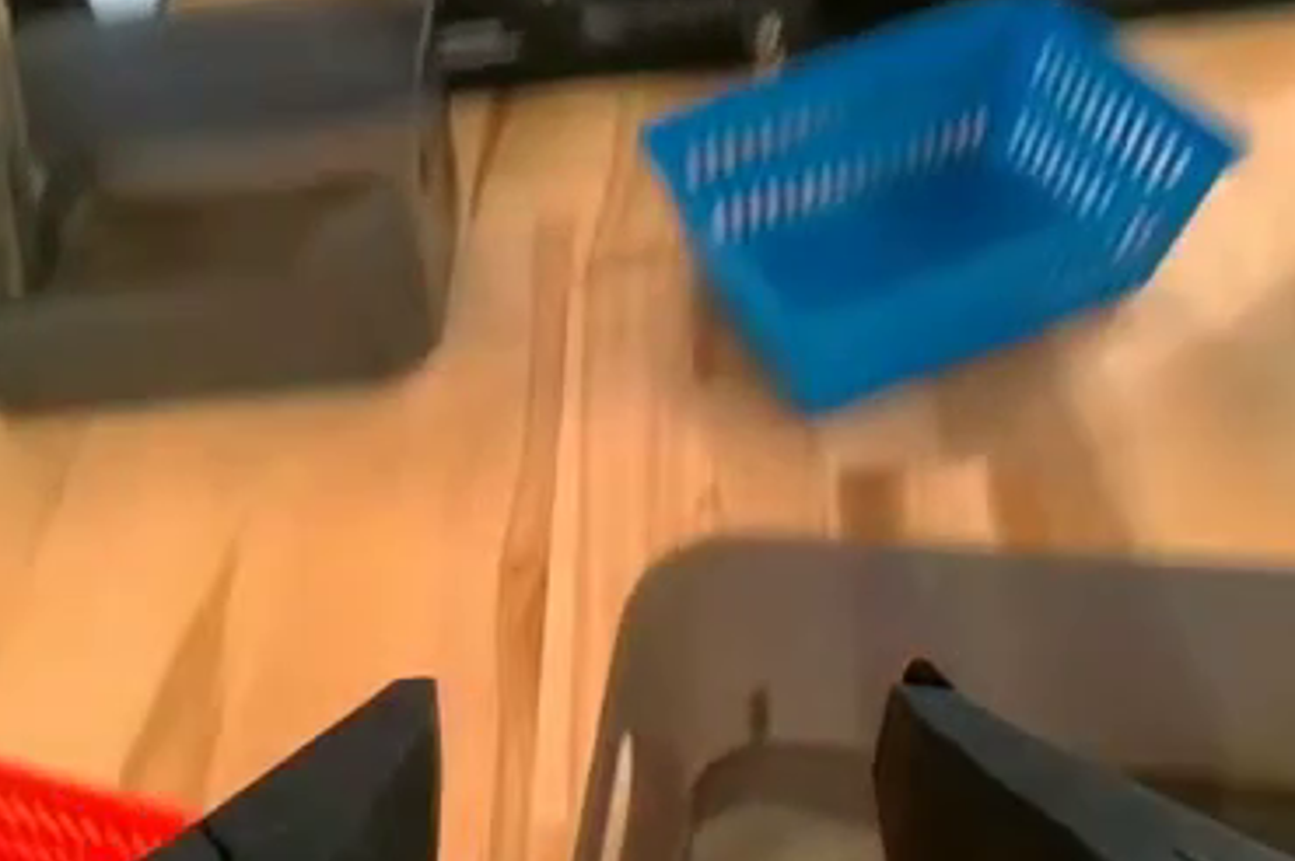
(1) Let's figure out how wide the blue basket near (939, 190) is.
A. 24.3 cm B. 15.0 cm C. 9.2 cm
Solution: B.
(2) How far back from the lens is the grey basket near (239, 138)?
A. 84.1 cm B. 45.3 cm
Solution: B.
